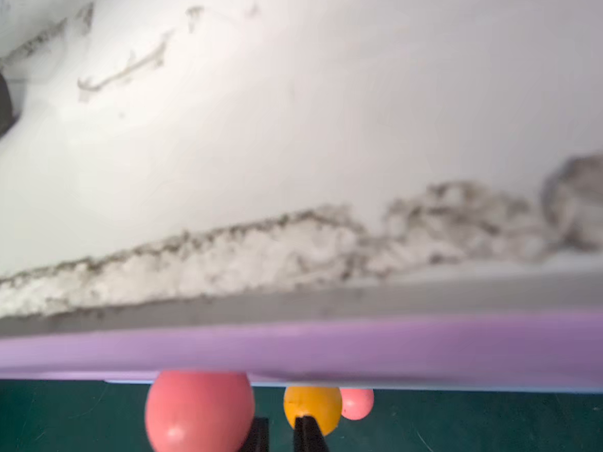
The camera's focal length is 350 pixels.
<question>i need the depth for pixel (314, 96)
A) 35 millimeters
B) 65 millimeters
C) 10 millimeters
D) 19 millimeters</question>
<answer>B) 65 millimeters</answer>
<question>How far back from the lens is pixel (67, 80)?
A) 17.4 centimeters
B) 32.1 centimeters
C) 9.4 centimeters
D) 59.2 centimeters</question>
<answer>C) 9.4 centimeters</answer>
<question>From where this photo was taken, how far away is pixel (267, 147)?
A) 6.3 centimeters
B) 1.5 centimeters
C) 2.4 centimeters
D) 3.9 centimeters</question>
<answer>A) 6.3 centimeters</answer>
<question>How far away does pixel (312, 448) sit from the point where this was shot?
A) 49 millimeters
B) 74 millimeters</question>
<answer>B) 74 millimeters</answer>
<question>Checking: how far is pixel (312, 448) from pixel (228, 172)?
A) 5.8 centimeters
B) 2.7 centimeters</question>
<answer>A) 5.8 centimeters</answer>
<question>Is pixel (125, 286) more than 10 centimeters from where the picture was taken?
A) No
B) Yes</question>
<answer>A) No</answer>
